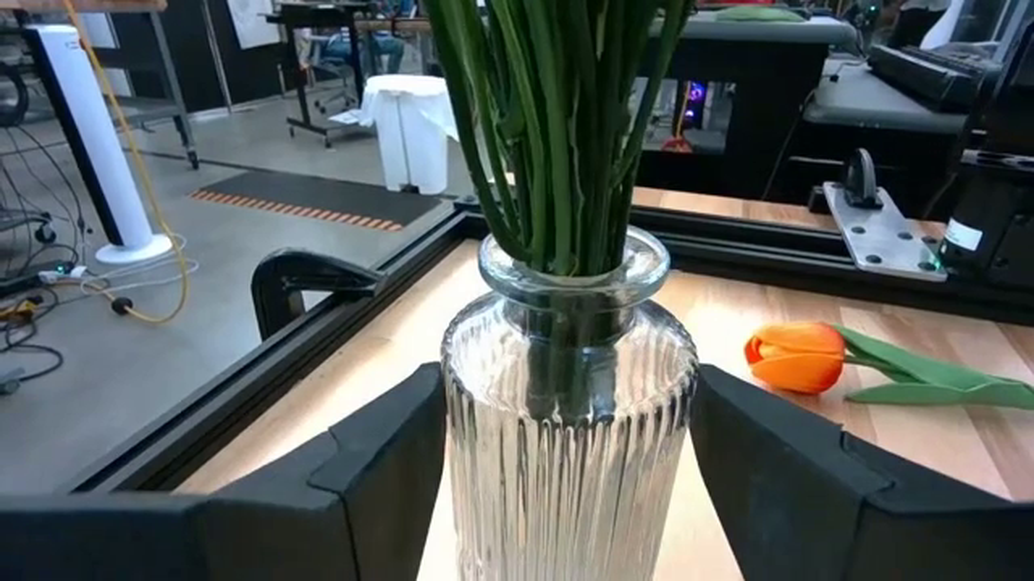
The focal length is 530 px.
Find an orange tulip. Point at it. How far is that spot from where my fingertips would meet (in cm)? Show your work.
Where the fingertips would meet: at (570, 386), depth ≈ 11.0 cm
Orange tulip: at (794, 355), depth ≈ 24.8 cm
Forward = object depth − fingertip depth = 24.8 − 11.0 = 13.8 cm
Right of the fingertips ≈ 12.0 cm
Down from the fingertips ≈ 1.0 cm
Distance = √(forward² + right² + down²) = √(13.8² + 12.0² + 1.0²) = 18.3 cm
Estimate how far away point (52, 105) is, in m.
1.98
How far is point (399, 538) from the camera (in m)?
0.07
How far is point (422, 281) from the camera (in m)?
0.36
